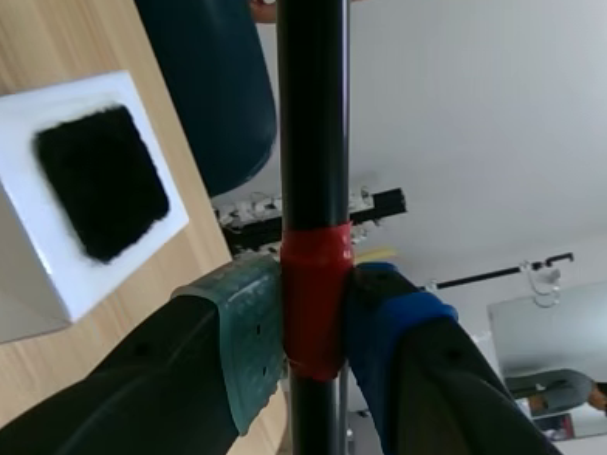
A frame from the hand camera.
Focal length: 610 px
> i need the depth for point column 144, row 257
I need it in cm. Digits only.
38.5
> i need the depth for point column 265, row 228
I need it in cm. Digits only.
207.1
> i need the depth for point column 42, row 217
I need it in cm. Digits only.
31.6
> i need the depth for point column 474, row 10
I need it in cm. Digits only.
164.1
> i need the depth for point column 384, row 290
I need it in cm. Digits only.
10.6
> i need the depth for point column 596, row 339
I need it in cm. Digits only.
253.4
